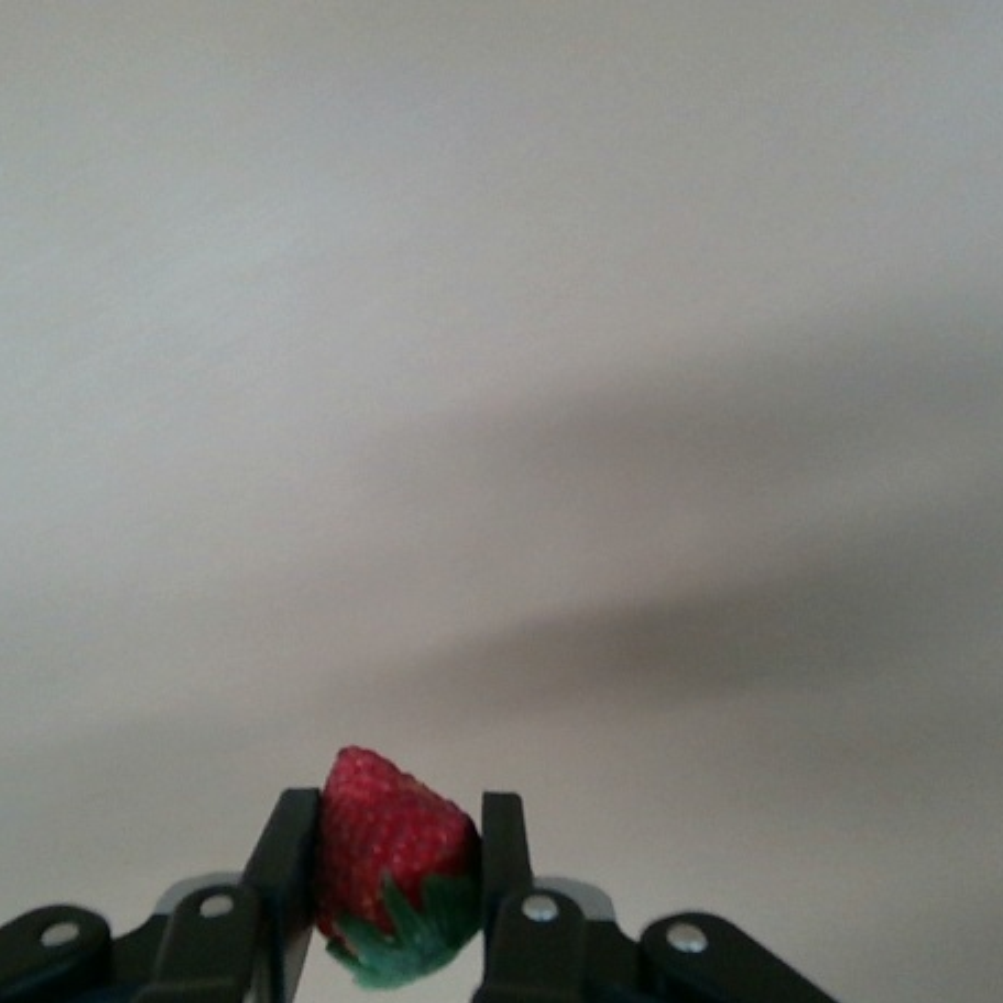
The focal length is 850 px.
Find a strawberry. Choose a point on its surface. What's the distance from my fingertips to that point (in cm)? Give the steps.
Where the fingertips would meet: at (404, 841), depth ≈ 16.4 cm
Strawberry: at (399, 847), depth ≈ 13.3 cm
Forward = object depth − fingertip depth = 13.3 − 16.4 = -3.1 cm
Right of the fingertips ≈ 0.1 cm
Down from the fingertips ≈ -1.0 cm
Distance = √(forward² + right² + down²) = √((-3.1)² + 0.1² + (-1.0)²) = 3.3 cm
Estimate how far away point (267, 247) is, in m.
0.26
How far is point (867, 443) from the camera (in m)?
0.26
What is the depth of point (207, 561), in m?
0.28
